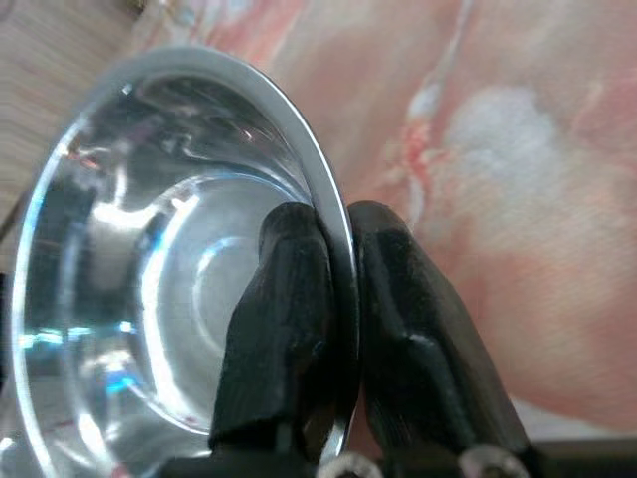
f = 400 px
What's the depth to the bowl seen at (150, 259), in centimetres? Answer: 16.5 centimetres.
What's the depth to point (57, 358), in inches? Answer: 5.9 inches.
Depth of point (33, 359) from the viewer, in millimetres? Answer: 146 millimetres.
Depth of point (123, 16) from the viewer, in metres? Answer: 0.931 metres.
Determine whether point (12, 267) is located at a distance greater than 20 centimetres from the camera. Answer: No.
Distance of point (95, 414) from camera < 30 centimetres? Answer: Yes.
